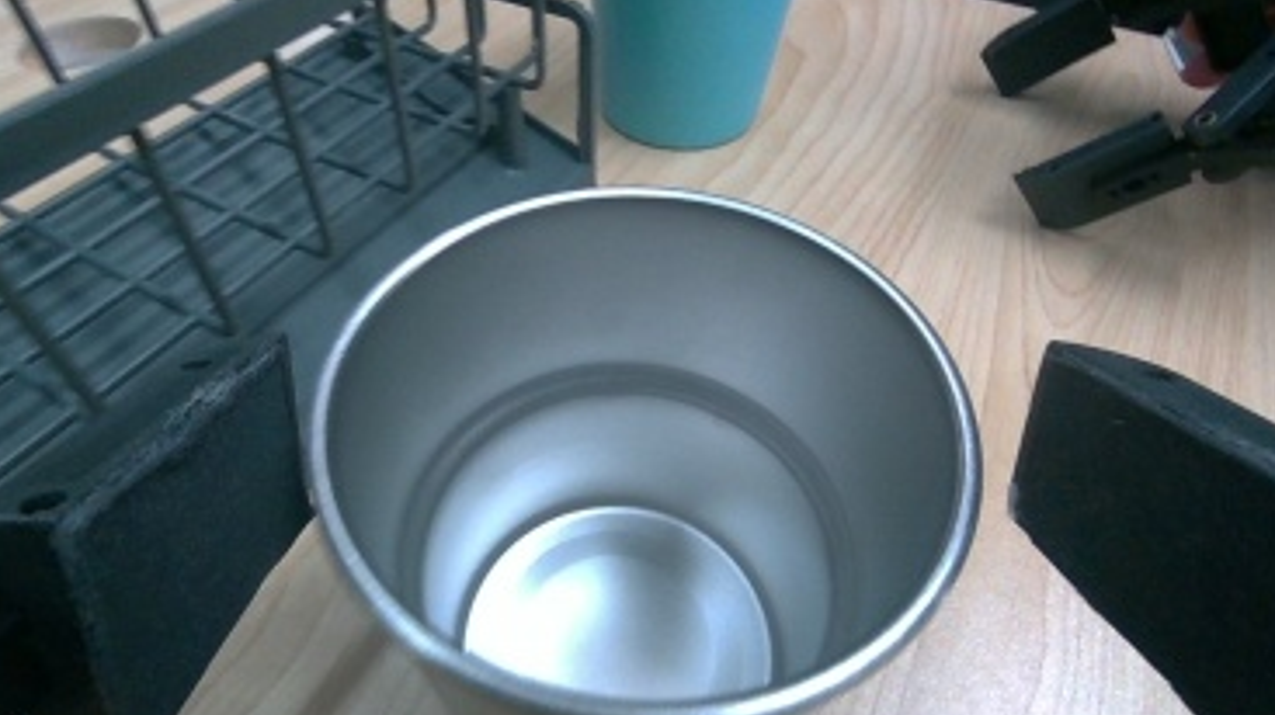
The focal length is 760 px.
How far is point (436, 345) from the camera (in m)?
0.117
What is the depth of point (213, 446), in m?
0.072
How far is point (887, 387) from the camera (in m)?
0.106
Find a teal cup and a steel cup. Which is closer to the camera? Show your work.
Teal cup: at (693, 22), depth ≈ 23.1 cm
Steel cup: at (634, 449), depth ≈ 14.8 cm
Comparison: 14.8 < 23.1
Closer to the camera: steel cup
